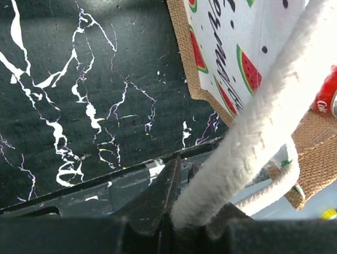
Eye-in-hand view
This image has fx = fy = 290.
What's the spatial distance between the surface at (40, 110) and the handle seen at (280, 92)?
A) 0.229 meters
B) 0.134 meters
A)

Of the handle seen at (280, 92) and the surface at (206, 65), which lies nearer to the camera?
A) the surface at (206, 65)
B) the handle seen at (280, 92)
B)

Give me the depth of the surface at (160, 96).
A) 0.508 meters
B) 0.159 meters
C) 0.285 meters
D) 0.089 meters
C)

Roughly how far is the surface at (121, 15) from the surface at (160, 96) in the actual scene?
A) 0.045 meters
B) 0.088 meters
B)

